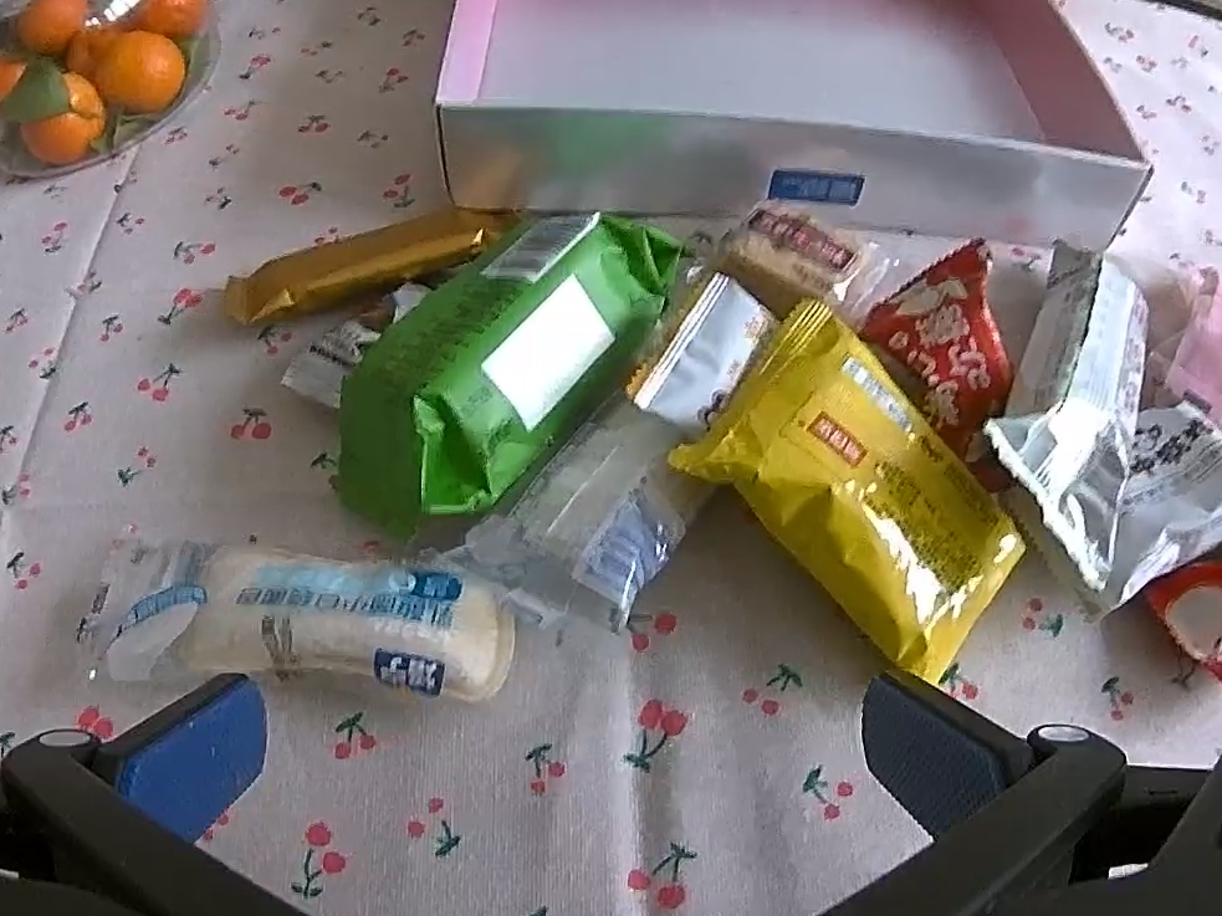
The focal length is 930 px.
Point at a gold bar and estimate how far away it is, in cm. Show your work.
Pixel: (361, 267)
Opposite edges: (225, 306), (516, 217)
Apparent size = √((516 - 225)² + (306 - 217)²) = 304 px
Physical size ≈ 10.1 cm
Distance from the camera = focal length × physical size / apparent size = 930 × 10.1 / 304 = 30.9 cm
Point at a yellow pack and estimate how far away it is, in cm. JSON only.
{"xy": [870, 479], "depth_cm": 20.4}
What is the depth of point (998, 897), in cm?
6.4
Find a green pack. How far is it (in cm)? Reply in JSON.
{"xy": [510, 379], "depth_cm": 22.4}
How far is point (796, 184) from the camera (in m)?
0.29
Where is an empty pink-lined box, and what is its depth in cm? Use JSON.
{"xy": [773, 180], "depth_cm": 28.7}
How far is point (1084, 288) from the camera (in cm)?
24.3
